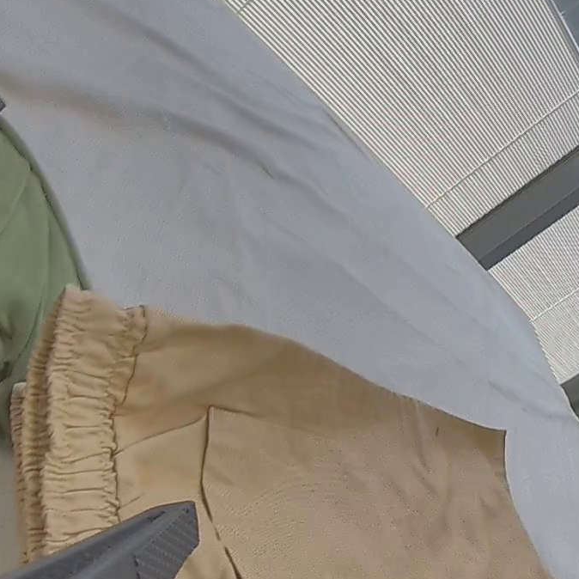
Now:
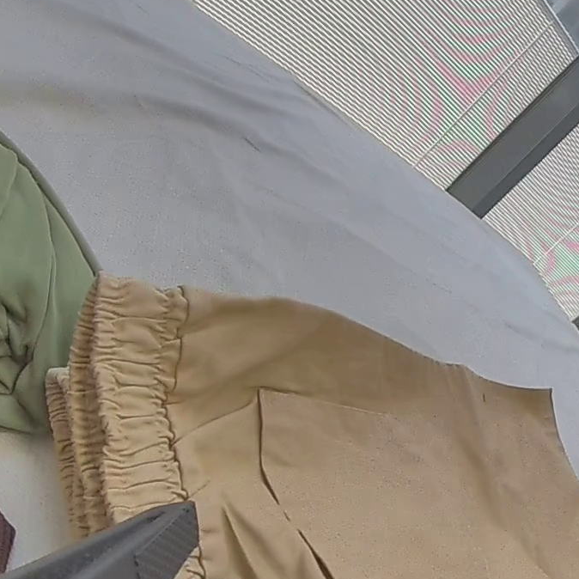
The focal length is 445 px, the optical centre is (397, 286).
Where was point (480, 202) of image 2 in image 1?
[489, 254]
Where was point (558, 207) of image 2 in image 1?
[567, 268]
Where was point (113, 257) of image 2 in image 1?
[108, 278]
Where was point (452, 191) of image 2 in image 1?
[462, 239]
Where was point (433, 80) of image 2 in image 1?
[462, 126]
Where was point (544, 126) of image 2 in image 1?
[564, 187]
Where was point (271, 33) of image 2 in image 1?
[311, 56]
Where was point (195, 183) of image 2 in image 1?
[202, 207]
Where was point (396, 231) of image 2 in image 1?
[397, 275]
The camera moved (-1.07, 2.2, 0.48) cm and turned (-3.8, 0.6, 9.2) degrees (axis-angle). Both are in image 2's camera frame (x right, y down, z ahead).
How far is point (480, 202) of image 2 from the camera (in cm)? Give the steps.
Same point in image 1: (489, 254)
Lens distortion: small
Without the rotation = (489, 254) rotated by (3.8, -0.6, -9.2) degrees = (476, 210)
Parallax in y = 210 - 202 = 8 px, too small to triangulate
Depth by eye: about 147.2 cm
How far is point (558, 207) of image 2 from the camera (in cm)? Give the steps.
Same point in image 1: (567, 268)
Lens distortion: too large to triangulate
Depth by eye: about 163.6 cm
